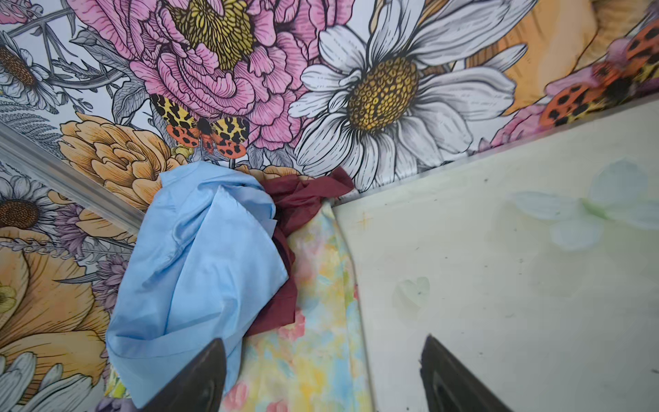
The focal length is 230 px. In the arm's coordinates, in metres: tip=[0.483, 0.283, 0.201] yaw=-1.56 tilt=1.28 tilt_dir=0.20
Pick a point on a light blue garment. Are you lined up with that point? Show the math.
Light blue garment: pixel (207, 271)
Spot straight below the gripper: (424, 405)
Error right in the image ≈ -0.225 m
Error up in the image ≈ 0.143 m
Image right, in the arm's axes = (cos(yaw), sin(yaw)) = (cos(-1.56), sin(-1.56)) = (0.011, -1.000)
Image up, in the arm's axes = (-sin(yaw), cos(yaw)) = (1.000, 0.011)
Move = error right × image right + error up × image up = -0.225 × (0.011, -1.000) + 0.143 × (1.000, 0.011) = (0.141, 0.227) m
Goal = tip + move = (0.483, 0.283) + (0.141, 0.227) = (0.624, 0.510) m
Distance to move = √(0.141² + 0.227²) = 0.267 m
Lined up (within 0.02 m)? 0.267 ≥ 0.02, so no
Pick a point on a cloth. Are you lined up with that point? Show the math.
Cloth: pixel (298, 195)
Spot straight below the gripper: (424, 405)
Error right in the image ≈ -0.116 m
Error up in the image ≈ 0.274 m
Image right, in the arm's axes = (cos(yaw), sin(yaw)) = (cos(-1.56), sin(-1.56)) = (0.011, -1.000)
Image up, in the arm's axes = (-sin(yaw), cos(yaw)) = (1.000, 0.011)
Move = error right × image right + error up × image up = -0.116 × (0.011, -1.000) + 0.274 × (1.000, 0.011) = (0.273, 0.119) m
Goal = tip + move = (0.483, 0.283) + (0.273, 0.119) = (0.756, 0.402) m
Distance to move = √(0.273² + 0.119²) = 0.298 m
Lined up (within 0.02 m)? 0.298 ≥ 0.02, so no
